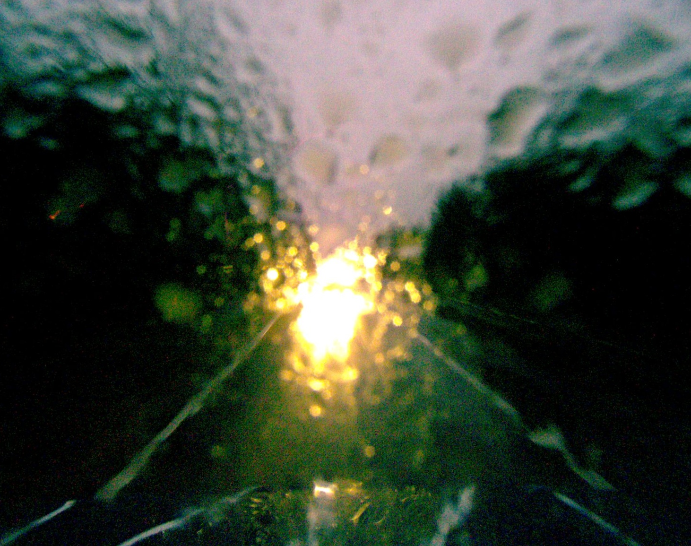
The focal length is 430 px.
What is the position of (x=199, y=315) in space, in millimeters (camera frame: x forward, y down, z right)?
(16122, 1609, -5551)

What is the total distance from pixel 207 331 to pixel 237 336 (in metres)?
1.93

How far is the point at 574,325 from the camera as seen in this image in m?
10.8

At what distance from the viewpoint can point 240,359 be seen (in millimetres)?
7538

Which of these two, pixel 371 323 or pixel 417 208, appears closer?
pixel 417 208

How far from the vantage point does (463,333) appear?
32.3 ft

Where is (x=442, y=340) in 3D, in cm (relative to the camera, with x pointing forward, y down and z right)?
(895, 139, 196)

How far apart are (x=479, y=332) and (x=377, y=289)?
51.0ft

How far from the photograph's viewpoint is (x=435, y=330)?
33.8 ft

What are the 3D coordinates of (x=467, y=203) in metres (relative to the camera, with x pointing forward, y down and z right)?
(42.99, -6.85, 11.94)

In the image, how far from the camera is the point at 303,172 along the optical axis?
24.7 metres

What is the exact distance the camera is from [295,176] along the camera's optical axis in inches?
1043

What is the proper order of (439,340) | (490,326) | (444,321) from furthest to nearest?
(444,321) > (490,326) > (439,340)

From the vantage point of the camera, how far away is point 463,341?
8.93 meters

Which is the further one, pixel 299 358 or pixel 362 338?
pixel 362 338

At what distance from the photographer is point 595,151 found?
21501 millimetres

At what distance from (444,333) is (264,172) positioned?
17.9m

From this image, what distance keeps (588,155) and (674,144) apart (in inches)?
179

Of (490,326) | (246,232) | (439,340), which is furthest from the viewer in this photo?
(246,232)

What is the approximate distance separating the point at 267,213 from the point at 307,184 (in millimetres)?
30177

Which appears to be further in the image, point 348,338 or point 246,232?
point 246,232

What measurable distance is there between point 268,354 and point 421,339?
324cm

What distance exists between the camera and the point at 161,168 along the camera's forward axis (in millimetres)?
19178
